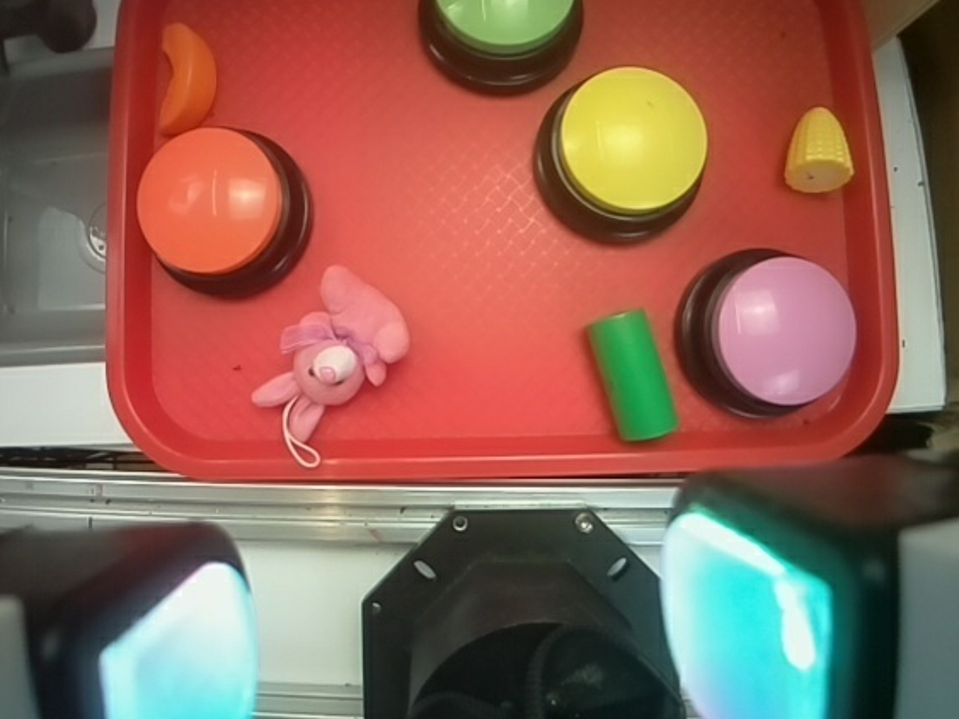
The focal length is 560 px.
Could a parallel gripper set to 0.07 meters close around the green cylinder?
(A) No (B) Yes
Answer: (B) Yes
Quick one: depth of the green cylinder?
(A) 0.09 meters (B) 0.19 meters (C) 0.13 meters (D) 0.28 meters
Answer: (D) 0.28 meters
Give me the longest visible dimension of the green cylinder.
(A) 0.30 meters (B) 0.63 meters (C) 0.14 meters (D) 0.07 meters
Answer: (D) 0.07 meters
what's the real distance the yellow button at (629,143) to the large orange button at (217,208)
(A) 0.20 meters (B) 0.35 meters (C) 0.12 meters (D) 0.60 meters
Answer: (A) 0.20 meters
How far is the pink button at (780,331) to the red tray at (464,232)?
(A) 0.17 meters (B) 0.02 meters (C) 0.04 meters (D) 0.08 meters
Answer: (A) 0.17 meters
